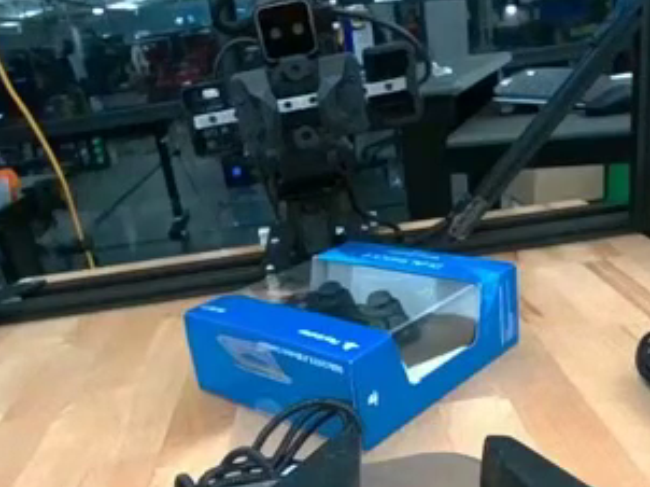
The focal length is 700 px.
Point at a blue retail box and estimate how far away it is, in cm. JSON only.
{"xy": [313, 328], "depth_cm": 46.6}
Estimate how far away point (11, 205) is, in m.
2.015
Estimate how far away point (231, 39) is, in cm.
56.4
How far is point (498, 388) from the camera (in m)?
0.490
